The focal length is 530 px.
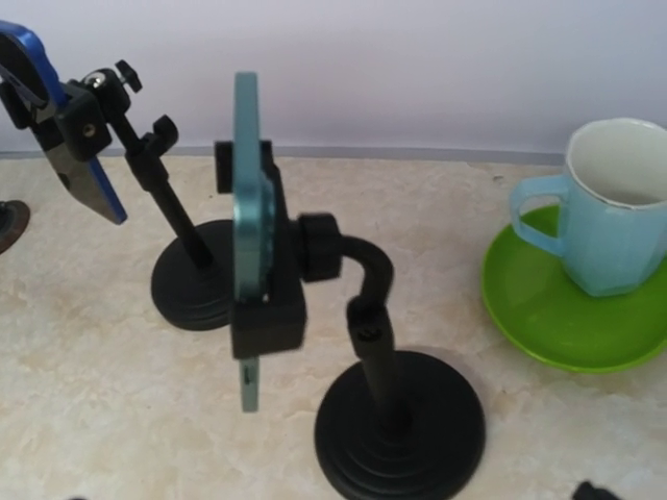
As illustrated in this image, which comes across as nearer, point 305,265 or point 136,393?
point 305,265

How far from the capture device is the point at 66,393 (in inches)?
16.35

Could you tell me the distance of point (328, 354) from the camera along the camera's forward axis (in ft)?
1.285

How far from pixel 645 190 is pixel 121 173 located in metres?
0.533

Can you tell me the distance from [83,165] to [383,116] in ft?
1.013

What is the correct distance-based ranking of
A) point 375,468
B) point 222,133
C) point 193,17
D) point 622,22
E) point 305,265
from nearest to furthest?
point 305,265 < point 375,468 < point 622,22 < point 193,17 < point 222,133

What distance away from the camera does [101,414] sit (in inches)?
15.61

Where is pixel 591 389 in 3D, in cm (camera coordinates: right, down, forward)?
(17.8, 9.4, 33.1)

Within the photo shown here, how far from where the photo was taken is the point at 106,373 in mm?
420

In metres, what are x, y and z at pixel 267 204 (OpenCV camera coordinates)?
(-0.017, -0.012, 0.144)

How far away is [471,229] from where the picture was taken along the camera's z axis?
0.438 meters

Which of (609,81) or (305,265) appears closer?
(305,265)

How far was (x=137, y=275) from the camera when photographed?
1.592 ft

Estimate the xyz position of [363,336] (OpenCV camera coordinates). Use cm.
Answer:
(1.5, 3.8, 23.2)

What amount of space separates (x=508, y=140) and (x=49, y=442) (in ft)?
1.621

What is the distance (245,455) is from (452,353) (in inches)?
6.41

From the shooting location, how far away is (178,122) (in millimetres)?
598

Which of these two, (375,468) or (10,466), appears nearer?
(375,468)

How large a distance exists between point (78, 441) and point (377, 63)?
41.3 centimetres

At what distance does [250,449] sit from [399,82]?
344 millimetres

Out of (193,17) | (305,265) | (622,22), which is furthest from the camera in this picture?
(193,17)

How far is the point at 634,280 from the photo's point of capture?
0.333 metres

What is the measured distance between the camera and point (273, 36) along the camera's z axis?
1.565 feet
